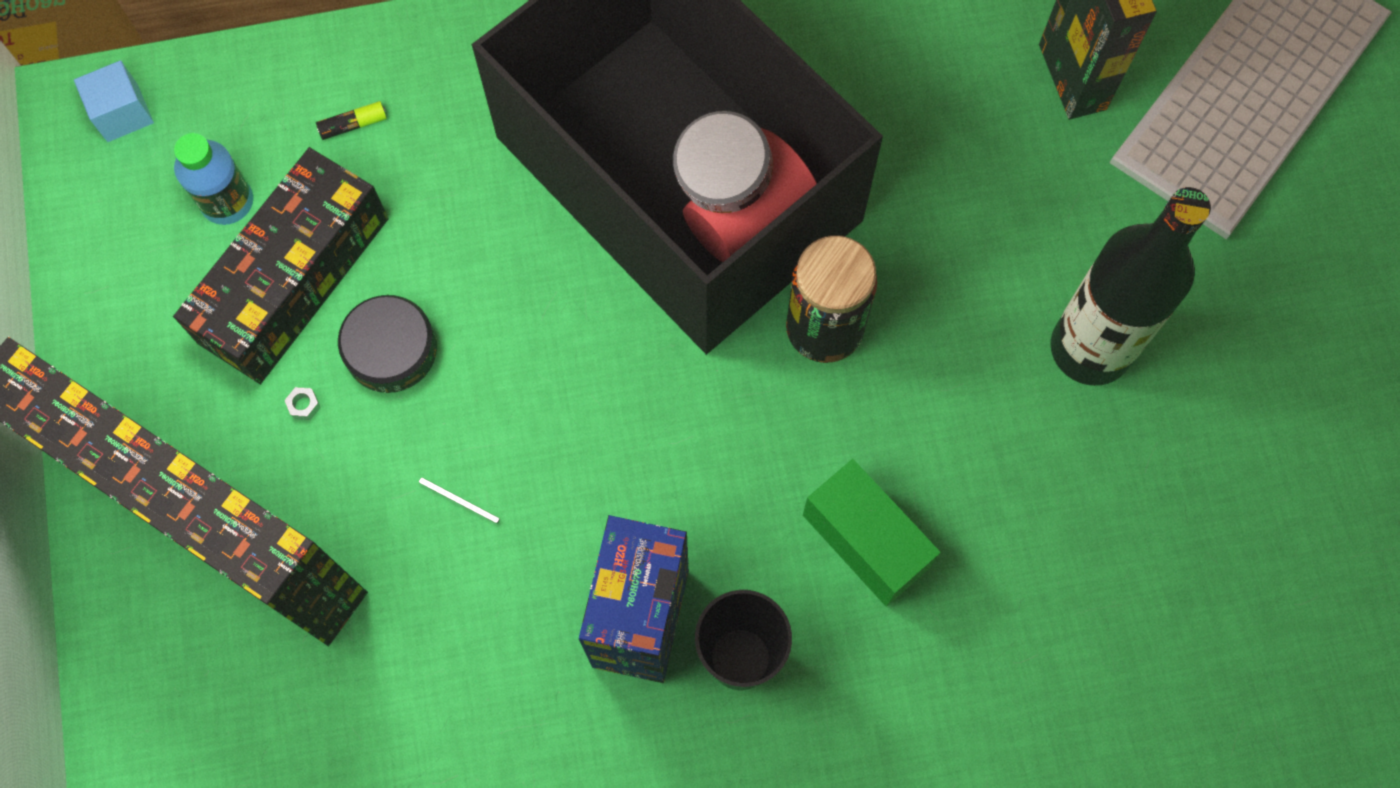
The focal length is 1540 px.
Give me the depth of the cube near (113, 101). around 144 cm
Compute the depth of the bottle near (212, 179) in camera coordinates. around 138 cm
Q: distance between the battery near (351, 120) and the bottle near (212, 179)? around 15 cm
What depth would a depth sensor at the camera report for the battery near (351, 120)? around 147 cm
